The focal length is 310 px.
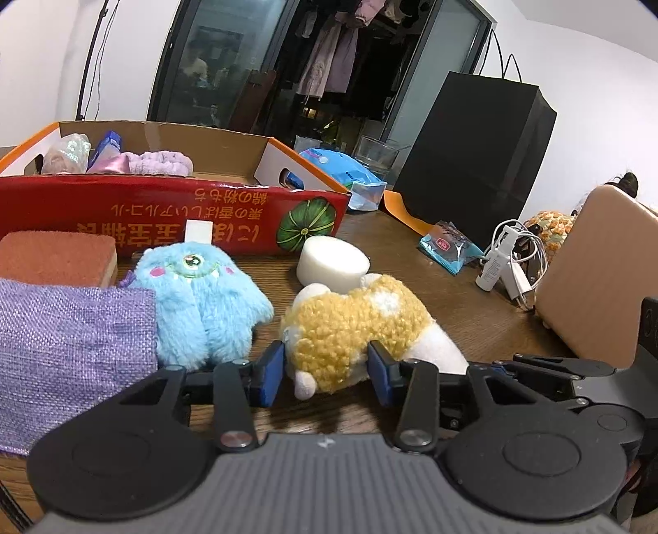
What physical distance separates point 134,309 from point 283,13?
6.502 feet

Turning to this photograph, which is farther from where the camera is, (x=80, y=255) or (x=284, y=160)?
(x=284, y=160)

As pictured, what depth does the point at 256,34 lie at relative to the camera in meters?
1.389

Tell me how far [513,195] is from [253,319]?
1.595ft

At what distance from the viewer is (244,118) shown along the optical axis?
4.351 ft

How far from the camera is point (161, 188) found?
18.5 cm

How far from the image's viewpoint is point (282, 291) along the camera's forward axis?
24.3cm

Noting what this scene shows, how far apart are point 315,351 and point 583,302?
1.265 feet

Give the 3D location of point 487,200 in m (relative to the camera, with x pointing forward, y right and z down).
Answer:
(0.446, 0.262, -0.121)

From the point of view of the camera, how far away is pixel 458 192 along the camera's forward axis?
1.634 feet

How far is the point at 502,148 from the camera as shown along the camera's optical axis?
0.414 m

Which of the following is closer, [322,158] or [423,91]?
[322,158]

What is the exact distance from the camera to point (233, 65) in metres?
1.477

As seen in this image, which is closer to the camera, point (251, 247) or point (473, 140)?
point (251, 247)

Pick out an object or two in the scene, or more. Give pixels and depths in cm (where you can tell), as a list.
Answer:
- purple woven cloth (70, 345): 9.2 cm
- blue furry monster toy (202, 300): 15.9 cm
- yellow-and-white plush animal (362, 329): 15.0 cm
- red cardboard box (173, 218): 20.4 cm
- rust-coloured sponge (58, 259)
- white foam cylinder (333, 263): 24.5 cm

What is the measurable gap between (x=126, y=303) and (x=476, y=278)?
0.439 meters

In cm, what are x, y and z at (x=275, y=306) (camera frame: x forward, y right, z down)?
(22.5, -3.8, 2.4)

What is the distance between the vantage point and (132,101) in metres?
1.215
